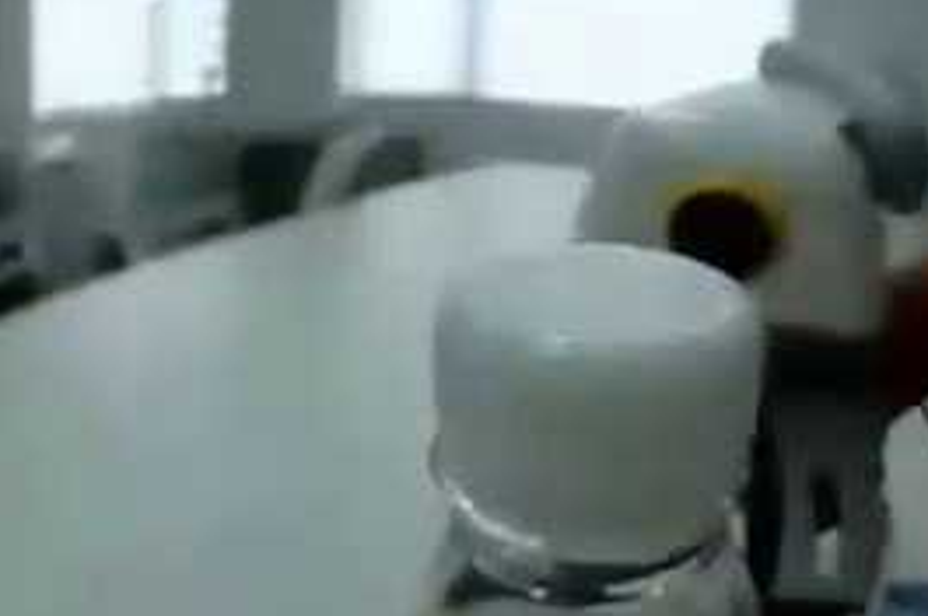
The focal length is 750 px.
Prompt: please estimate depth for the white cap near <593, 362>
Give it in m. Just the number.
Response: 0.063

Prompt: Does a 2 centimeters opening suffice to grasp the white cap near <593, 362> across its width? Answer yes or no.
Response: no

